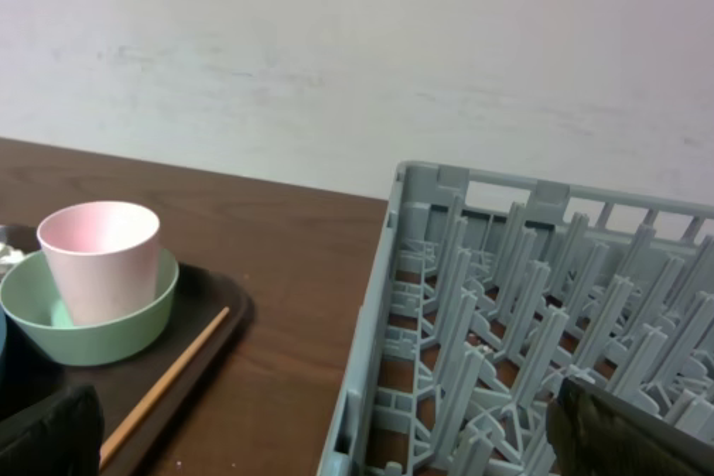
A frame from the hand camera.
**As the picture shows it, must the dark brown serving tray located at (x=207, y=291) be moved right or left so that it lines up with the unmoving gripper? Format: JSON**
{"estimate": "right"}

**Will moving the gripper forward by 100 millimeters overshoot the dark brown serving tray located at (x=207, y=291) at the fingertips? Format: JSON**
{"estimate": false}

